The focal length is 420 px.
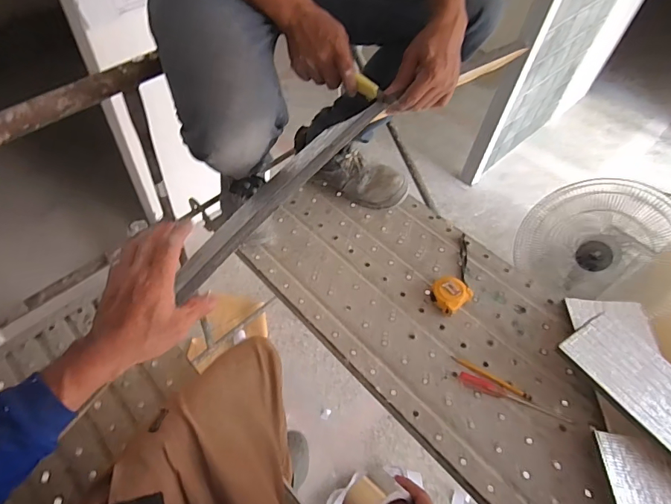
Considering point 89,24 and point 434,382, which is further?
point 89,24

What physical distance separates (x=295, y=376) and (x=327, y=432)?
303 millimetres

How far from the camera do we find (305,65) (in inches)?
25.70

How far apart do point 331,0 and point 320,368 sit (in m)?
1.717

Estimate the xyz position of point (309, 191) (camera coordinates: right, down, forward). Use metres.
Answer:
(-0.070, -0.153, 1.073)

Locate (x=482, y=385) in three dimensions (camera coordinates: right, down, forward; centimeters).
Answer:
(25.6, 23.9, 79.1)

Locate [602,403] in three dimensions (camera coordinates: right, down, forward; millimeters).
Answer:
(442, 256, 773)

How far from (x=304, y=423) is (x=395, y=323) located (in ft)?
4.479

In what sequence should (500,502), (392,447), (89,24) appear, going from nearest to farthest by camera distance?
(500,502), (89,24), (392,447)

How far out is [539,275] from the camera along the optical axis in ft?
5.340

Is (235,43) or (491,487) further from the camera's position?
(491,487)

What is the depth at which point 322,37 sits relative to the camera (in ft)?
2.051

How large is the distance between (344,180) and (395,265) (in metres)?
0.233

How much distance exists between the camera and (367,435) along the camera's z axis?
6.498 ft

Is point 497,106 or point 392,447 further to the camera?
point 497,106

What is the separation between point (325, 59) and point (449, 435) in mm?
637

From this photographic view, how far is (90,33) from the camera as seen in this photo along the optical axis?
1.504 m

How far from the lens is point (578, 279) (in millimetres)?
1643

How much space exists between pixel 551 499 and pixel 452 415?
0.175 m

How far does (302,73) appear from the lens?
675 mm

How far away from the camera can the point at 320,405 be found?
2041 millimetres

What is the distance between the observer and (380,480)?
595 mm

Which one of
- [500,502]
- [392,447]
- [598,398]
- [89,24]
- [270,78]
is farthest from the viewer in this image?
[392,447]
